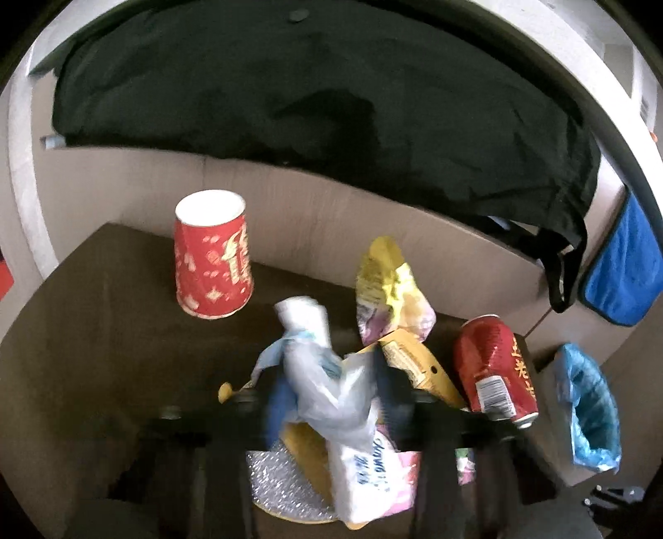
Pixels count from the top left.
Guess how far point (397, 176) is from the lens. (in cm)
roughly 17.8 centimeters
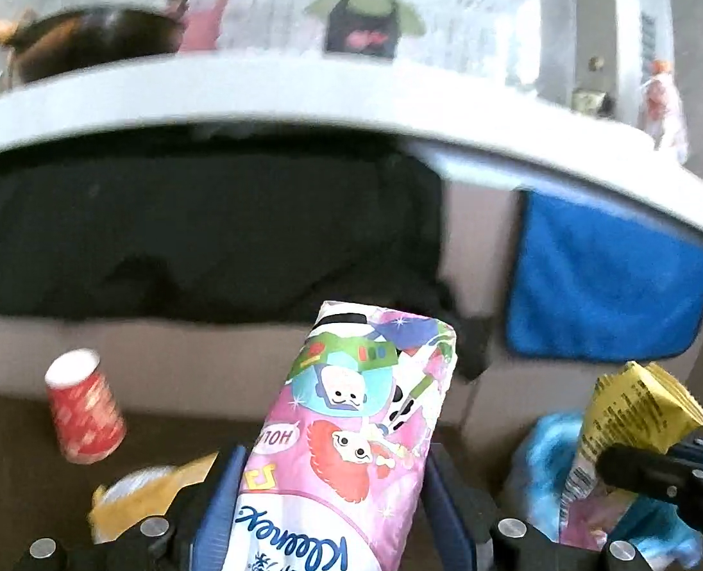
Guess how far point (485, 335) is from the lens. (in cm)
roughly 37.7 centimeters
